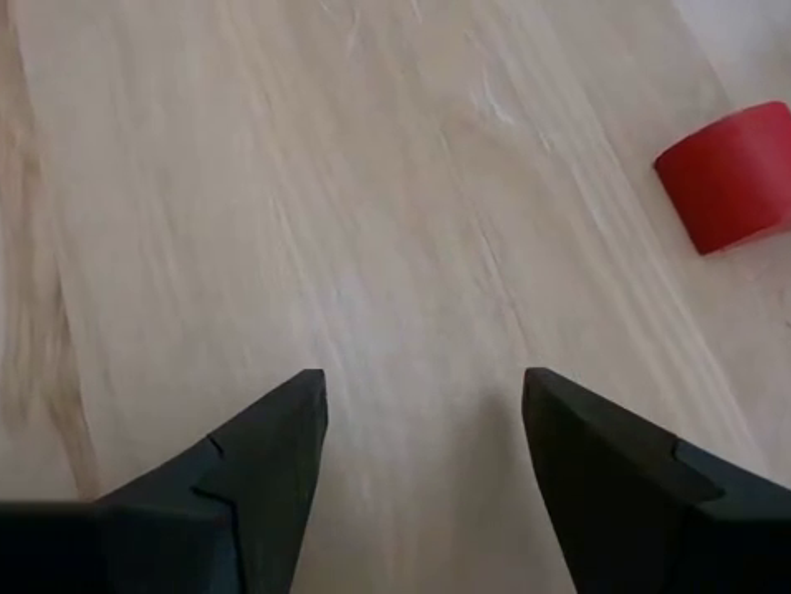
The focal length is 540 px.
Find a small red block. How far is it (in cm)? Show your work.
Location: (748, 182)
Edges: (718, 120), (774, 231)
Size in the image = sqrt((774 - 718)^2 + (231 - 120)^2) = 124 px
True size: about 3.0 cm
Depth = focal length * true size / size in the image = 540 * 3.0 / 124 = 13.1 cm
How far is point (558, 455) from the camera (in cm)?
8.9
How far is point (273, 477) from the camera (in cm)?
7.2
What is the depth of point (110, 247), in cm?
10.4
